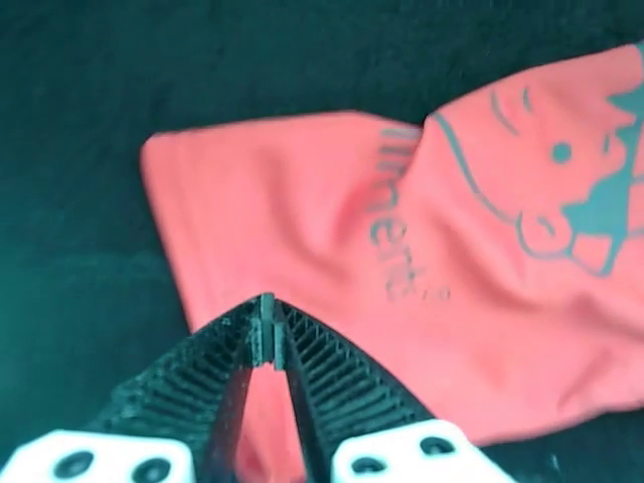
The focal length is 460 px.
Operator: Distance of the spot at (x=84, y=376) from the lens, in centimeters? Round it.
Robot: Roughly 20 centimeters from the viewpoint.
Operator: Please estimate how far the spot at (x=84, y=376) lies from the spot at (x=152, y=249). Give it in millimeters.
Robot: I'd say 67 millimeters.
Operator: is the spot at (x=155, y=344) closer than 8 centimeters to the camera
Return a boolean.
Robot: false
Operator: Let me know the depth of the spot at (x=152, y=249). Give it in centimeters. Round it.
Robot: About 19 centimeters.
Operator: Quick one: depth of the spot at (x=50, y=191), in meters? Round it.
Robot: Depth: 0.19 meters.
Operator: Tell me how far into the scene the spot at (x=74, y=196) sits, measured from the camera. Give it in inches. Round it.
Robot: Looks like 8 inches.
